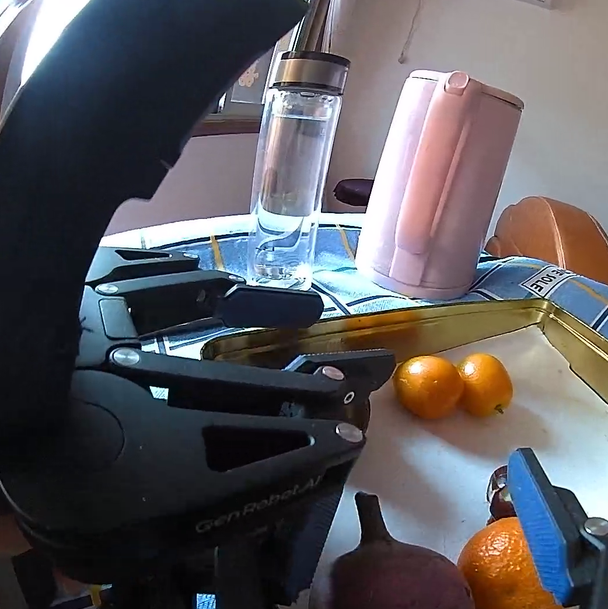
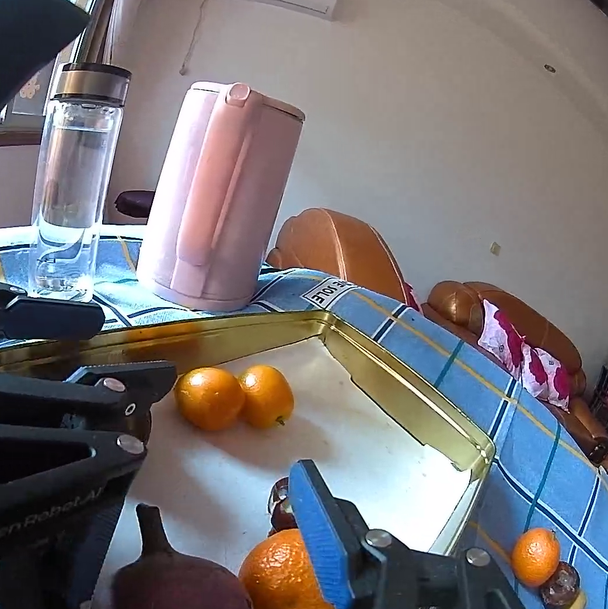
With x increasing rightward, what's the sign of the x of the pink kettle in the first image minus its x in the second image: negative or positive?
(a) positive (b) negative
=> a
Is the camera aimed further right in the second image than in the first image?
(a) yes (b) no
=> a
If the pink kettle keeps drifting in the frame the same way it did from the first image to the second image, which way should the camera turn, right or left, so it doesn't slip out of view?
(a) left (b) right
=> a
